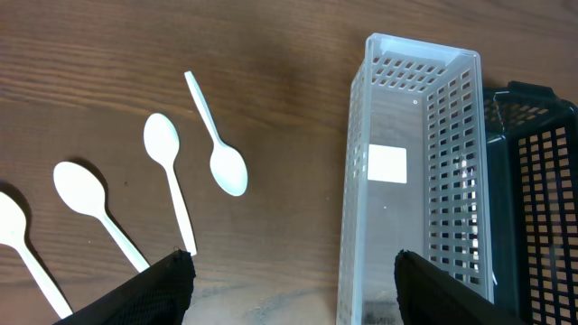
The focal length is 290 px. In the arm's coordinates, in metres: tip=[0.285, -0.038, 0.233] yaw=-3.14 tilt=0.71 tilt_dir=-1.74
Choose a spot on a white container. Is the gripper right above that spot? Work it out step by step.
White container: pixel (416, 208)
Where the gripper would land: (257, 243)
Gap right in the picture ≈ 0.194 m
Gap up in the picture ≈ 0.043 m
Picture right, in the arm's axes = (cos(yaw), sin(yaw)) = (cos(-3.14), sin(-3.14)) = (-1.000, -0.002)
Picture up, in the arm's axes = (-sin(yaw), cos(yaw)) = (0.002, -1.000)
Move = gap right × picture right + gap up × picture up = 0.194 × (-1.000, -0.002) + 0.043 × (0.002, -1.000) = (-0.194, -0.043) m
New position = tip + move = (0.285, -0.038) + (-0.194, -0.043) = (0.091, -0.081) m
Length of the move = √((-0.194)² + (-0.043)²) = 0.199 m
Lined up (within 0.02 m)? 0.199 ≥ 0.02, so no
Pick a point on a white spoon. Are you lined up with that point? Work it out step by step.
White spoon: pixel (13, 218)
Where the gripper would land: (257, 243)
Gap right in the picture ≈ -0.248 m
Gap up in the picture ≈ 0.023 m
Picture right, in the arm's axes = (cos(yaw), sin(yaw)) = (cos(-3.14), sin(-3.14)) = (-1.000, -0.002)
Picture up, in the arm's axes = (-sin(yaw), cos(yaw)) = (0.002, -1.000)
Move = gap right × picture right + gap up × picture up = -0.248 × (-1.000, -0.002) + 0.023 × (0.002, -1.000) = (0.248, -0.023) m
New position = tip + move = (0.285, -0.038) + (0.248, -0.023) = (0.533, -0.061) m
Length of the move = √(0.248² + (-0.023)²) = 0.249 m
Lined up (within 0.02 m)? 0.249 ≥ 0.02, so no
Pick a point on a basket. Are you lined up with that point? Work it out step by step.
Basket: pixel (530, 118)
Where the gripper would land: (257, 243)
Gap right in the picture ≈ 0.317 m
Gap up in the picture ≈ 0.148 m
Picture right, in the arm's axes = (cos(yaw), sin(yaw)) = (cos(-3.14), sin(-3.14)) = (-1.000, -0.002)
Picture up, in the arm's axes = (-sin(yaw), cos(yaw)) = (0.002, -1.000)
Move = gap right × picture right + gap up × picture up = 0.317 × (-1.000, -0.002) + 0.148 × (0.002, -1.000) = (-0.317, -0.149) m
New position = tip + move = (0.285, -0.038) + (-0.317, -0.149) = (-0.032, -0.187) m
Length of the move = √((-0.317)² + (-0.149)²) = 0.350 m
Lined up (within 0.02 m)? 0.350 ≥ 0.02, so no
